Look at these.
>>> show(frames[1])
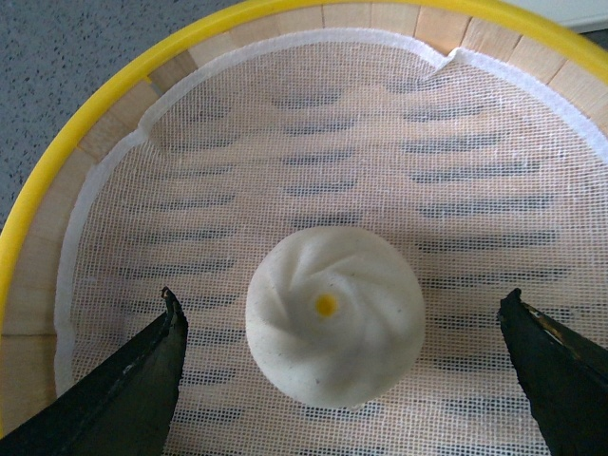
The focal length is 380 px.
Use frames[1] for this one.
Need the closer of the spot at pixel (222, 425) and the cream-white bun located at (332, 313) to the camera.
The cream-white bun located at (332, 313)

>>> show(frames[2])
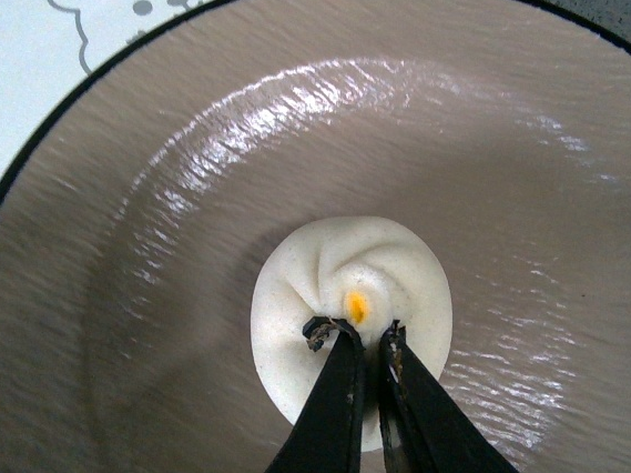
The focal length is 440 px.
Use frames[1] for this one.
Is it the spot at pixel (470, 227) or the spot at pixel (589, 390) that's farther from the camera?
The spot at pixel (470, 227)

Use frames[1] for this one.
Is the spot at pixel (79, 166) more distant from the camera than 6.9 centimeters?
Yes

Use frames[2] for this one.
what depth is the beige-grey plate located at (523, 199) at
13.9 centimeters

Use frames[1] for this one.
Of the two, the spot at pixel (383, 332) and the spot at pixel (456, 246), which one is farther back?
The spot at pixel (456, 246)

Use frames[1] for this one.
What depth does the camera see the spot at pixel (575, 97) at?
12.2 centimeters

